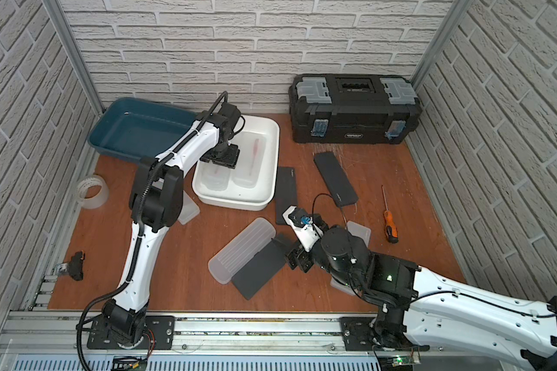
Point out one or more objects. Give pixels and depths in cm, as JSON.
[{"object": "black plastic toolbox", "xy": [325, 109], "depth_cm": 101.3}, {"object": "ribbed translucent pencil case", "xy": [238, 251], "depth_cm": 87.1}, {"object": "orange handled screwdriver", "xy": [391, 229], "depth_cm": 90.1}, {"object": "black pencil case tilted", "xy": [338, 184], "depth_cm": 102.7}, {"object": "clear tape roll", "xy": [94, 202], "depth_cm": 95.7}]
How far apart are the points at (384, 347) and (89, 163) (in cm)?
102.0
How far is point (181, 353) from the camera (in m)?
0.734
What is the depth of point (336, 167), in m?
1.060
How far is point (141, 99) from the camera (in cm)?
121.9
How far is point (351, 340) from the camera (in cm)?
74.5
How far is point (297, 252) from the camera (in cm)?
65.6
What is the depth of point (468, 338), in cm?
55.4
